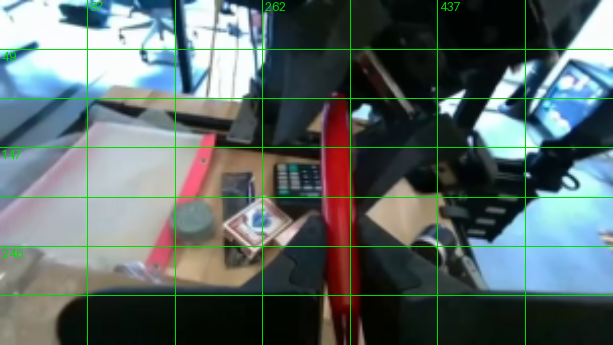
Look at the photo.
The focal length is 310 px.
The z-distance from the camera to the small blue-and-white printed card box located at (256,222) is 49.1 cm.
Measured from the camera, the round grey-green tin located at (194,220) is 46.2 cm away.
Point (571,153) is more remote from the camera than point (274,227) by 11.1 cm.
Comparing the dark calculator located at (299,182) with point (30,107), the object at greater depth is point (30,107).
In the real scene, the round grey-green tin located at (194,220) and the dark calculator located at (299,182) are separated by 19.0 cm, point to point.
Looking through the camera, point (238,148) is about 64.1 cm away.
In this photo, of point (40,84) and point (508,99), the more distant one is point (508,99).
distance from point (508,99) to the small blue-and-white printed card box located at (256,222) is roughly 271.4 cm
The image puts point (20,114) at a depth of 185.1 cm.
